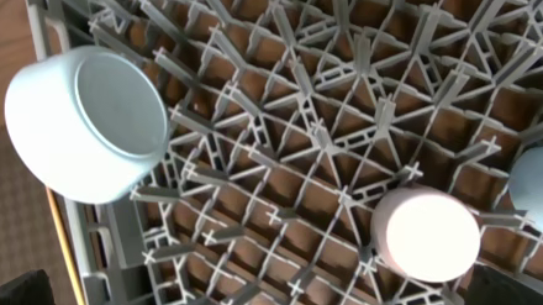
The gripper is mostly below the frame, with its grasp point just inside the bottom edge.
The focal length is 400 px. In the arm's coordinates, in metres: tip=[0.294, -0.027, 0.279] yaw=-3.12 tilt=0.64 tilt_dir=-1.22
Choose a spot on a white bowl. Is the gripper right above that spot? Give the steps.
White bowl: pixel (87, 120)
Going straight down, the gripper lands at: (336, 245)
Error right in the picture ≈ -0.144 m
Error up in the picture ≈ 0.083 m
Picture right, in the arm's axes = (cos(yaw), sin(yaw)) = (cos(-3.12), sin(-3.12)) = (-1.000, -0.022)
Picture up, in the arm's axes = (-sin(yaw), cos(yaw)) = (0.022, -1.000)
Move = error right × picture right + error up × picture up = -0.144 × (-1.000, -0.022) + 0.083 × (0.022, -1.000) = (0.146, -0.080) m
Goal = tip + move = (0.294, -0.027) + (0.146, -0.080) = (0.440, -0.107) m
Length of the move = √(0.146² + (-0.080)²) = 0.166 m
Lined up (within 0.02 m)? 0.166 ≥ 0.02, so no
